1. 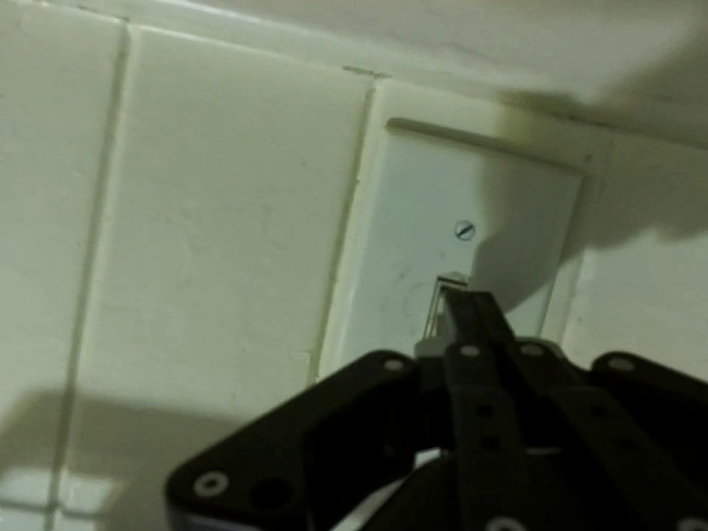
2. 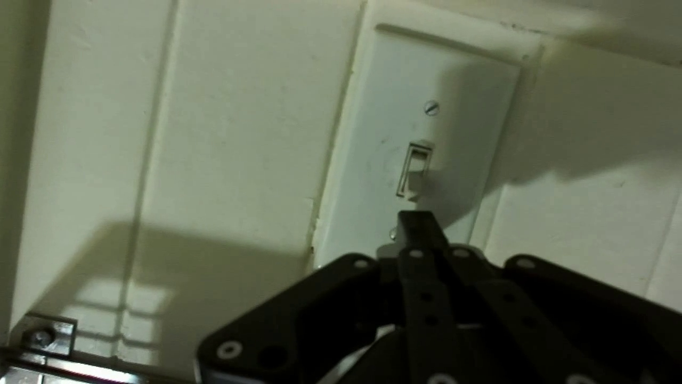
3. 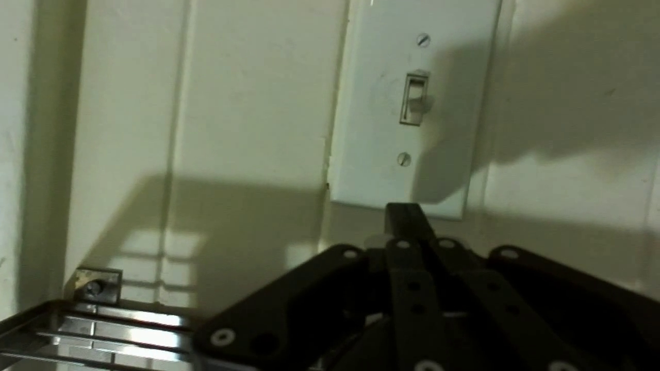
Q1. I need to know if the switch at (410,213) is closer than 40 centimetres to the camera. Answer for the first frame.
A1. Yes.

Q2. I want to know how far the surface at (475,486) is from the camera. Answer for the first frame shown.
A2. 7.6 centimetres.

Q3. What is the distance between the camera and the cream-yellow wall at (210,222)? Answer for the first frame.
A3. 18.7 centimetres.

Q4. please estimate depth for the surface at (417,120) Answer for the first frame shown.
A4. 18.3 centimetres.

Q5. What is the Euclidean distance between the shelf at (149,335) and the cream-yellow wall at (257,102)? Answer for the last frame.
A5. 13.7 centimetres.

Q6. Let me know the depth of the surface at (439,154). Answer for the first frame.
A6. 18.1 centimetres.

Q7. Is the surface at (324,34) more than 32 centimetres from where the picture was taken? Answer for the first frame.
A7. No.

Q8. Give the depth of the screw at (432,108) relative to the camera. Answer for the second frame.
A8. 17.9 centimetres.

